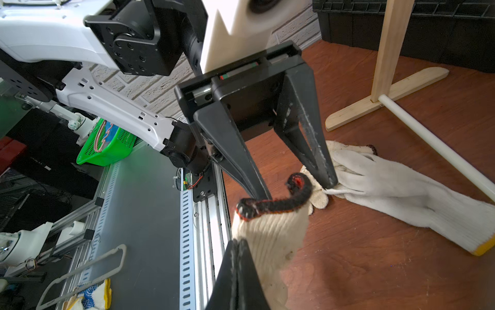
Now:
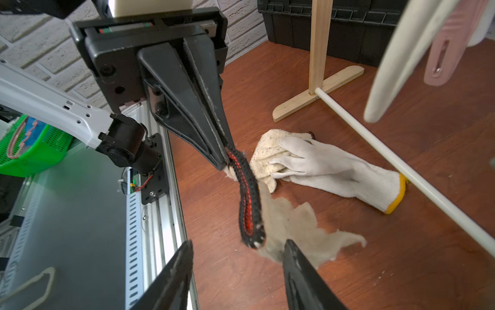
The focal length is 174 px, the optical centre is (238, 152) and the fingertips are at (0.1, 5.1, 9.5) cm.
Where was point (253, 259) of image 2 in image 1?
[300, 274]
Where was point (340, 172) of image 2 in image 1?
[409, 196]
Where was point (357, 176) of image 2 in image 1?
[433, 204]
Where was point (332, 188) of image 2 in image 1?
[398, 214]
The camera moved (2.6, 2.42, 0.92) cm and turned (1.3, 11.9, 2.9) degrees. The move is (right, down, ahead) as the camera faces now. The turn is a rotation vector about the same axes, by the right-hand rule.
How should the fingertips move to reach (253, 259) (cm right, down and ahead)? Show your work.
Match in image 1: (300, 274)
Lens distortion: small
With the camera's turn undone = (300, 274) rotated by (-1.3, -11.9, -2.9) degrees = (268, 271)
Parallax in x = 268 - 253 = 15 px
Pixels from centre = 268 - 238 = 30 px
Depth = (focal length * move right - pixels from centre * move ahead) / parallax = (174 * 2.6 - 30 * 0.92) / 15 = (452.4 - 27.6) / 15 = 424.8 / 15 = 28.3 cm
Right of the camera ~ 2.5 cm
Down from the camera ~ 16.3 cm
From the fingertips = (right, down, depth) - fingertips = (2.5, 16.3, 28.3) - (0.1, 5.1, 9.5) = (2.4, 11.2, 18.8) cm
Is that point where the fingertips would close? no
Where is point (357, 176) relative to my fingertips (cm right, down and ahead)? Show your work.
Match in image 1: (433, 204)
Lens distortion: small, but non-square pixels can throw off triangulation
Estimated depth ~ 28.3 cm
Right of the camera ~ 19.4 cm
Down from the camera ~ 3.7 cm
From the fingertips = (right, down, depth) - fingertips = (19.4, 3.7, 28.3) - (0.1, 5.1, 9.5) = (19.3, -1.4, 18.8) cm
Is that point where the fingertips would close? no
